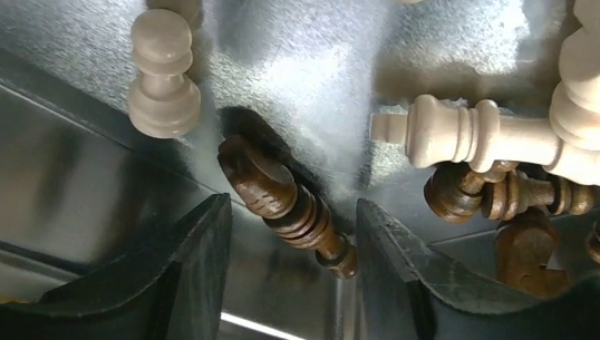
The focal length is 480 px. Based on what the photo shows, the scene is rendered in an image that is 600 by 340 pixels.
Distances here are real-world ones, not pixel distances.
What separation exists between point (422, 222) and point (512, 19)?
9.3cm

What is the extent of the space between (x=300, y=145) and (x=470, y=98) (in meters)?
0.048

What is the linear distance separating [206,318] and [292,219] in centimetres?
4.8

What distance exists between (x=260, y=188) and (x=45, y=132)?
0.061 metres

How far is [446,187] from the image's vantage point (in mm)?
127

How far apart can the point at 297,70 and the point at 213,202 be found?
0.047 meters

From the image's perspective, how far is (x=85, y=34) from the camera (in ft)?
0.351

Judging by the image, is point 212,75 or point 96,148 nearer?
point 212,75

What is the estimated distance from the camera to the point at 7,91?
0.126 meters

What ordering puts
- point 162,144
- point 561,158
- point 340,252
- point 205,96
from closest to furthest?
point 561,158 → point 205,96 → point 162,144 → point 340,252

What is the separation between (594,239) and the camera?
132 mm

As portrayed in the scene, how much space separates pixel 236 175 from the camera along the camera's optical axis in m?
0.130

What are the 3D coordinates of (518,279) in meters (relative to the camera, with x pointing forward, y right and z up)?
(0.127, 0.057, -0.028)

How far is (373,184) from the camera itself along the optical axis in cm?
15.3

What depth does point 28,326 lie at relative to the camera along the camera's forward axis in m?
0.041

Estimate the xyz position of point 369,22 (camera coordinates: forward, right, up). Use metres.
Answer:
(0.096, 0.014, 0.030)

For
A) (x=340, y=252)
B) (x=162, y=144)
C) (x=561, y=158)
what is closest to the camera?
(x=561, y=158)

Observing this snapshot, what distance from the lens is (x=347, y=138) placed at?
132 millimetres

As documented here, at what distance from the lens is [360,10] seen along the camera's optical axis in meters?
0.093

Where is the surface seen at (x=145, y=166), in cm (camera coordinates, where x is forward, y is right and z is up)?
(14.8, -4.8, 0.1)

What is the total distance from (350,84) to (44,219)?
0.085m

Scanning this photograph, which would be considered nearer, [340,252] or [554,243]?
[554,243]
